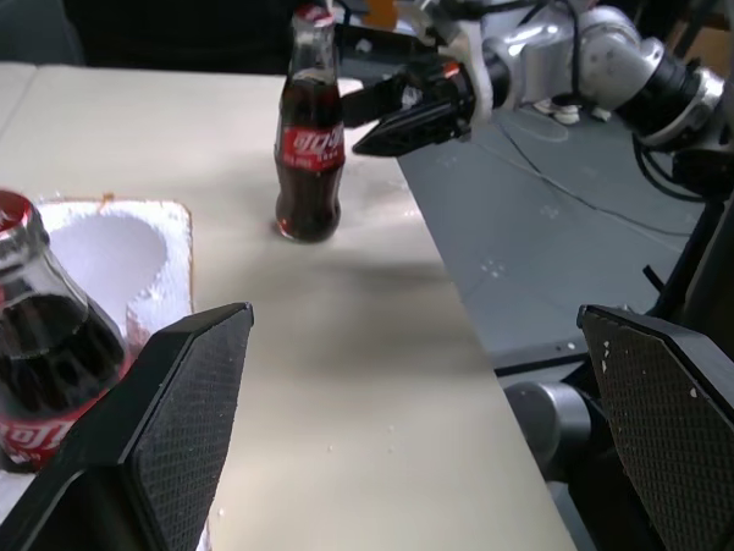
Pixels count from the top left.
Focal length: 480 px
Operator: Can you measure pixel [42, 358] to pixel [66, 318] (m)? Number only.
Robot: 0.015
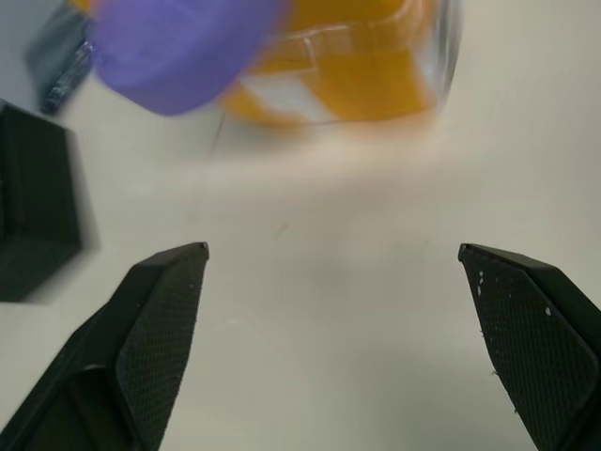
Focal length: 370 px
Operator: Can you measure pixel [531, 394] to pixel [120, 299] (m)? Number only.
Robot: 0.080
